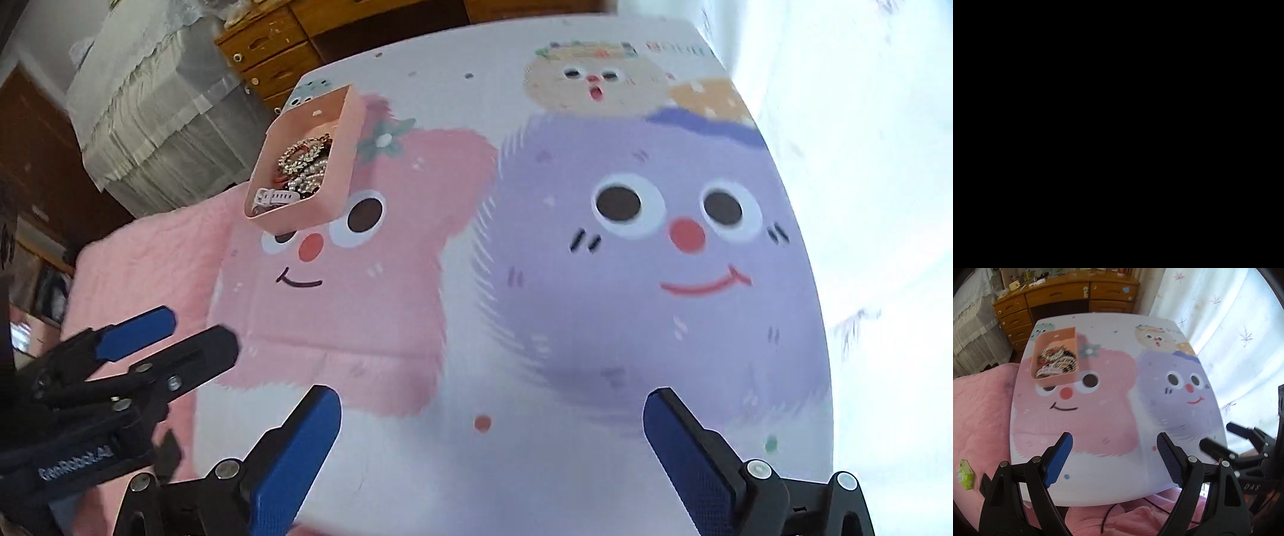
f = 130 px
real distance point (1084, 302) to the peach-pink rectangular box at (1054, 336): 68.2 centimetres
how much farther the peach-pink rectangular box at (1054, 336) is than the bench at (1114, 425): 5.8 centimetres
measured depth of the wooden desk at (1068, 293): 65.9 centimetres
